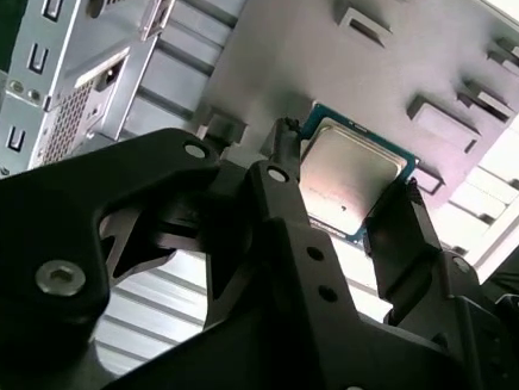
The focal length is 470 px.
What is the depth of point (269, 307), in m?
0.082
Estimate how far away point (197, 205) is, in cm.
10.6
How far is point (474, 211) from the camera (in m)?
0.418
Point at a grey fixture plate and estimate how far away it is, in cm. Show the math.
Position in the image: (426, 44)
Endpoints: (245, 6), (501, 134)
Span in the image = √((501 − 245)² + (134 − 6)²) = 286 px
Real span ≈ 21.6 cm
Depth = focal length × real span / span in the image = 470 × 21.6 / 286 = 35.5 cm
